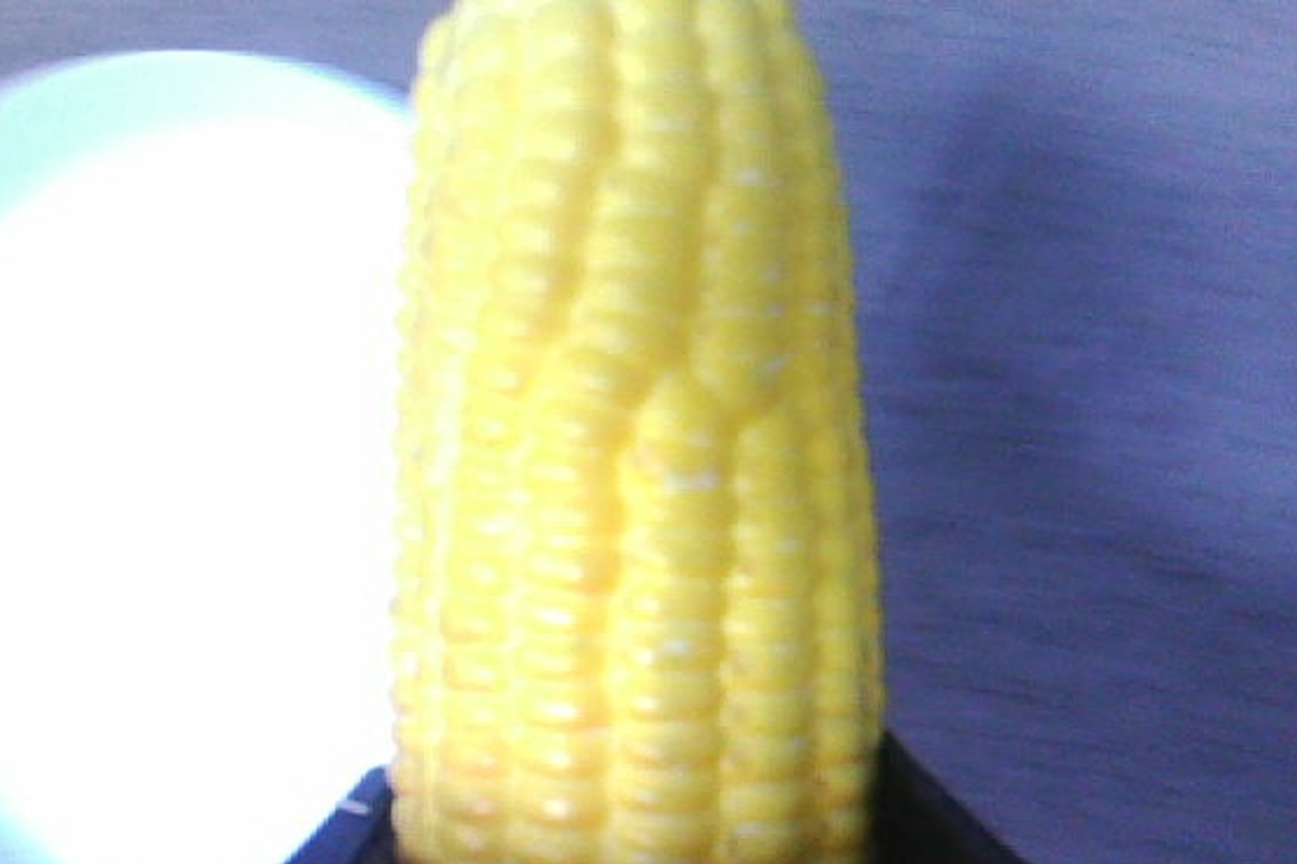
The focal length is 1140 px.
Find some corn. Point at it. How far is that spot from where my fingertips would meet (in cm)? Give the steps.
Where the fingertips would meet: pixel (648, 846), depth ≈ 11.7 cm
Corn: pixel (639, 697), depth ≈ 8.6 cm
Ahead = object depth − fingertip depth = 8.6 − 11.7 = -3.1 cm
Right of the fingertips ≈ -0.1 cm
Down from the fingertips ≈ -2.0 cm
Total distance = √(ahead² + right² + down²) = √((-3.1)² + (-0.1)² + (-2.0)²) = 3.7 cm
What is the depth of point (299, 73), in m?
0.215
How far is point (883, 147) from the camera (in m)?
0.220
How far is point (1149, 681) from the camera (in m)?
0.214
